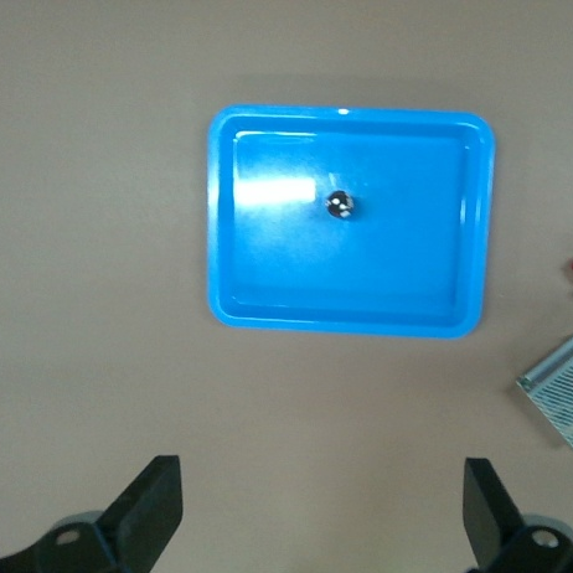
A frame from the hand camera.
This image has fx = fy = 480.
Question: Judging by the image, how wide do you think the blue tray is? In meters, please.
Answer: 0.333 meters.

